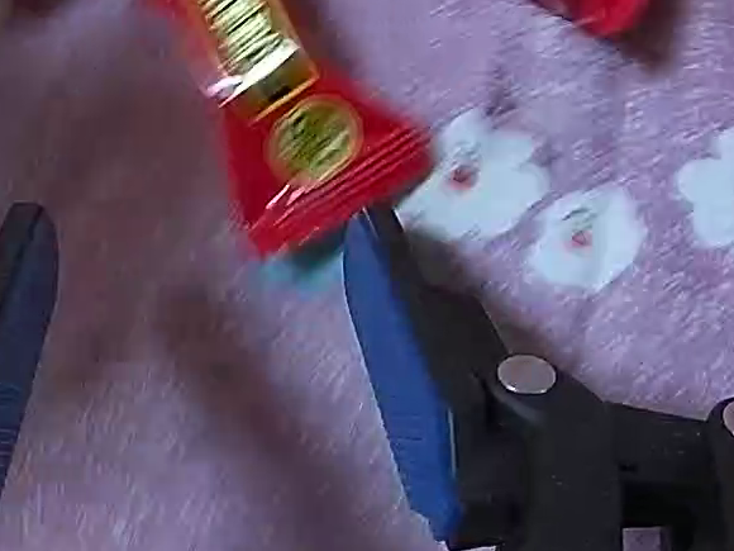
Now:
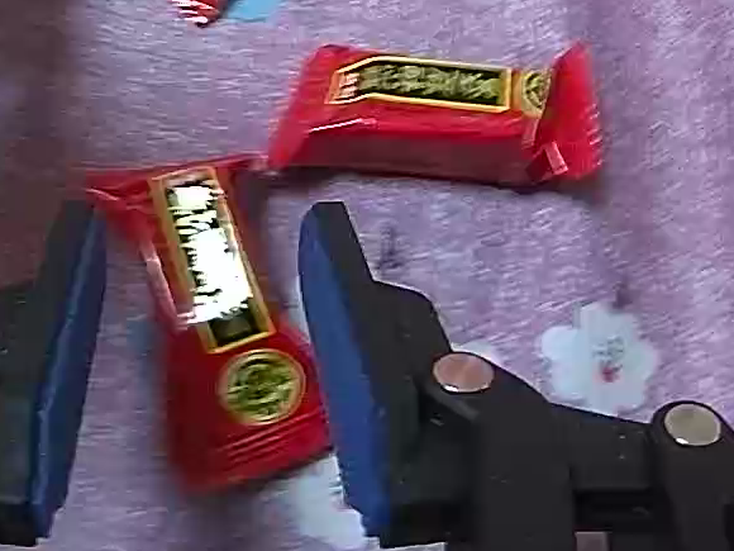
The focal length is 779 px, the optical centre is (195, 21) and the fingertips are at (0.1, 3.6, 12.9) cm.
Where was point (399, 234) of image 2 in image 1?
[507, 73]
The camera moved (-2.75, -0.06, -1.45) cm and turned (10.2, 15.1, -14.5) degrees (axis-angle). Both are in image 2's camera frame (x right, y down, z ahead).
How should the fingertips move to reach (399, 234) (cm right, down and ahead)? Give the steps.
Same point in image 1: (507, 73)
Lens distortion: large, but it mostly cancels out here
Without the rotation = (507, 73) rotated by (-10.2, -15.1, 14.5) degrees = (256, 257)
Shift in x = 256 - 399 = -143 px
Pixels from centre = 256 - 195 = 61 px
Depth = (focal length · move right - pixels from centre · move ahead) / shift = (779 · (-2.75) - 61 · (-1.45)) / (-143) = (-2142.25 - (-88.45)) / (-143) = -2053.8 / (-143) = 14.4 cm
Right of the camera ≈ 3.9 cm
Down from the camera ≈ 4.1 cm
Offset = (right, down, depth) - fingertips = (3.9, 4.1, 14.4) - (0.1, 3.6, 12.9) = (3.8, 0.5, 1.5) cm
Between the fingers? maybe
